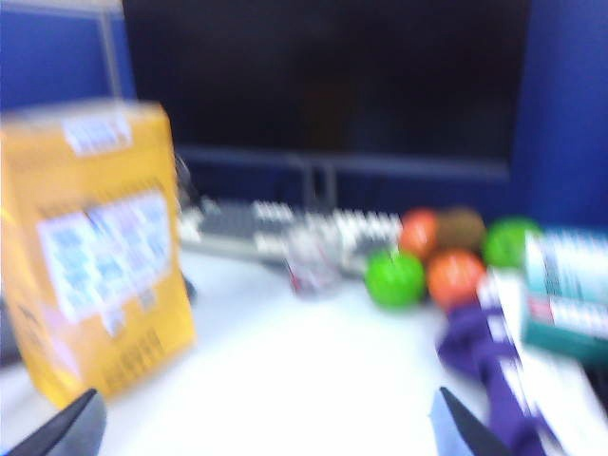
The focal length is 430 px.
**Distance to the surface at (474, 336) exceeds distance to the bag at (90, 247) by how much? Give it in metres. A rough figure will do. Leave out the unit.**
0.07

**Distance to the surface at (20, 30) exceeds distance to the surface at (13, 182) by how much? Give it in metres. A rough figure will do. Leave out the unit.**
0.47

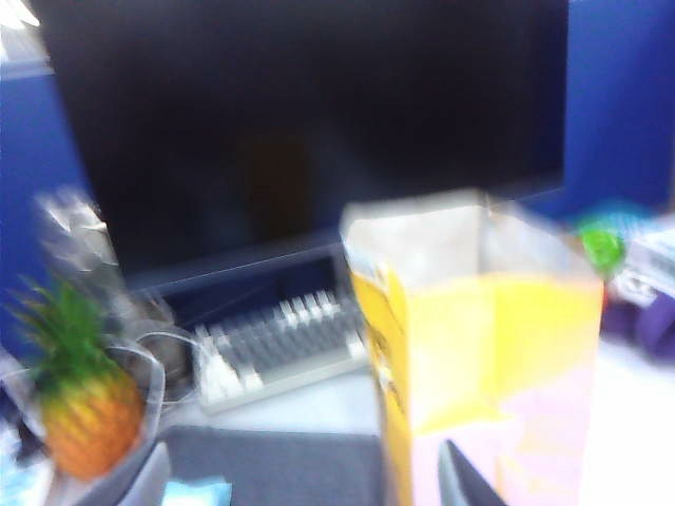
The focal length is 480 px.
**Distance to the pineapple at (85, 406) exceeds distance to the bag at (496, 338) by how much? Give it in metres. A rough figure will do. Leave out the unit.**
0.26

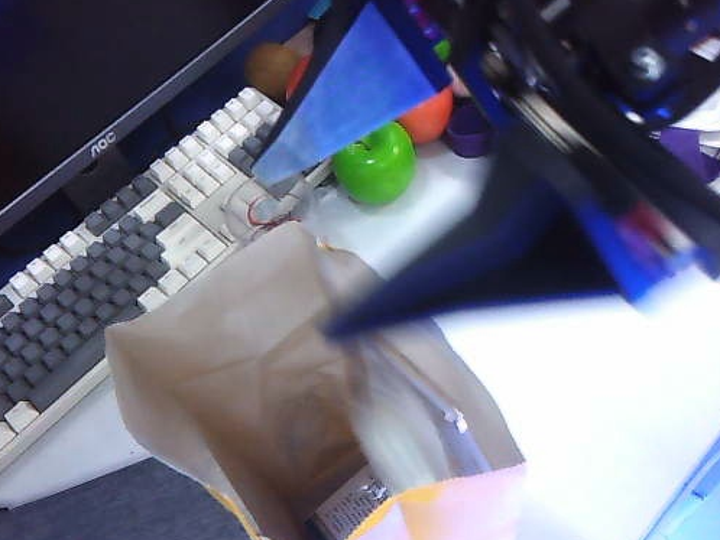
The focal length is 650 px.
**Distance to the surface at (18, 337) exceeds distance to the surface at (339, 506) by how much? Give it in metres. A rough figure will do. Leave out the unit.**
0.12

